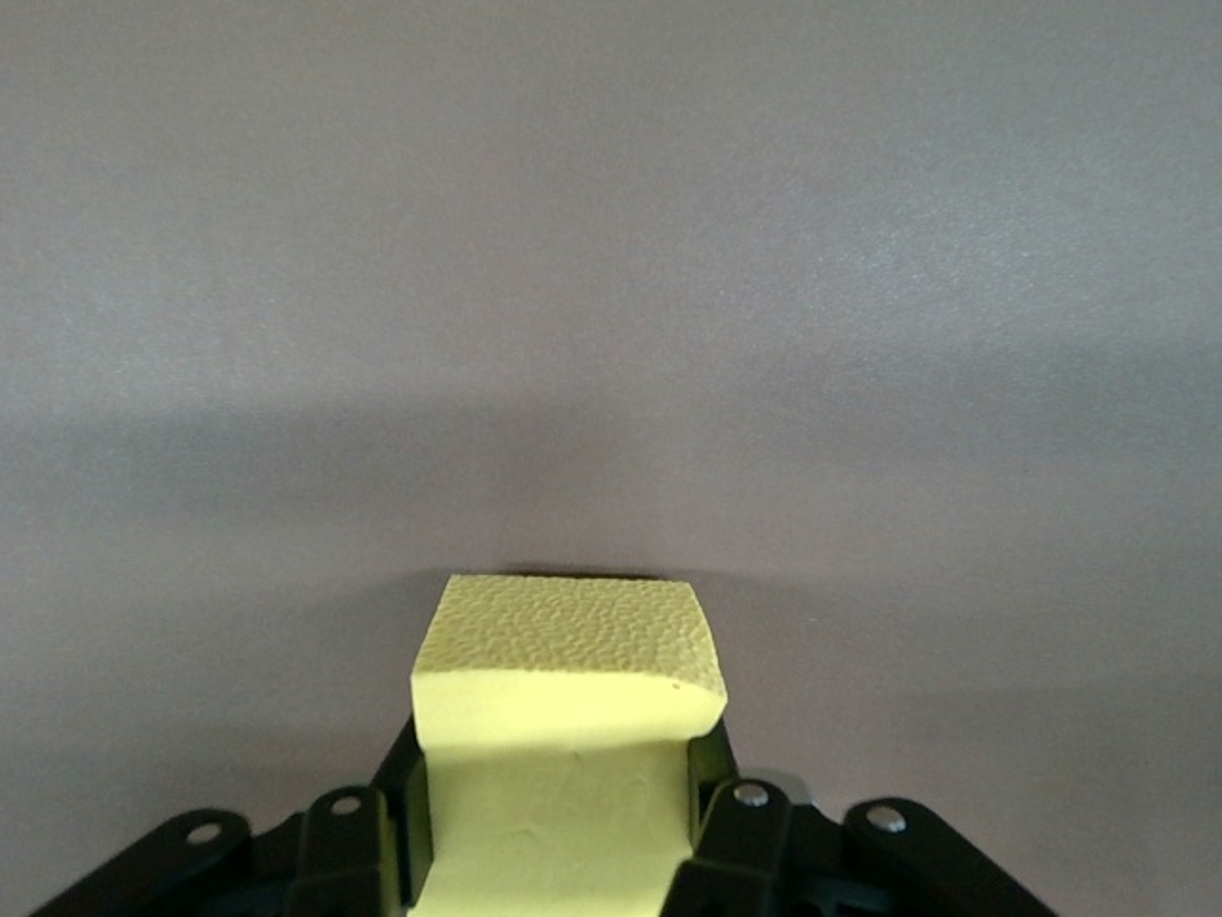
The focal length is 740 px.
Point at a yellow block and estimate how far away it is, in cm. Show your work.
Location: (562, 692)
Edges: (422, 746), (684, 746)
Size in pixels = 684 - 422 = 262 px
Physical size ≈ 4.8 cm
Distance from the camera = focal length · physical size / size in pixels = 740 · 4.8 / 262 = 13.6 cm
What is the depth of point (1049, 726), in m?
0.211
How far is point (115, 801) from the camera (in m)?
0.213
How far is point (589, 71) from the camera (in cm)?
18.8
